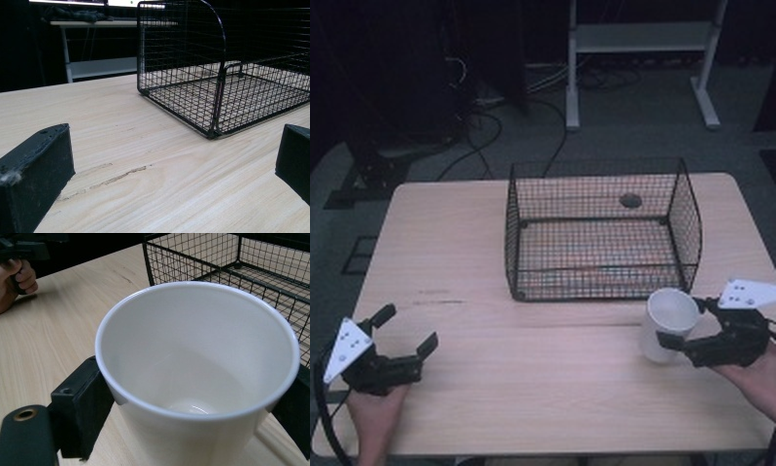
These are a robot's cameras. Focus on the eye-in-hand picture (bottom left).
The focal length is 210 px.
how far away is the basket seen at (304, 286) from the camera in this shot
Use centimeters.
~33 cm

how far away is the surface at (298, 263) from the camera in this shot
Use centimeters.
~38 cm

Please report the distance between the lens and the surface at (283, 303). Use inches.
~12 in

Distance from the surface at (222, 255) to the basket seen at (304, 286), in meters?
~0.20 m

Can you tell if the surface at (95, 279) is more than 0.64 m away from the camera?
No

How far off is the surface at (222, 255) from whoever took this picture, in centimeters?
~46 cm

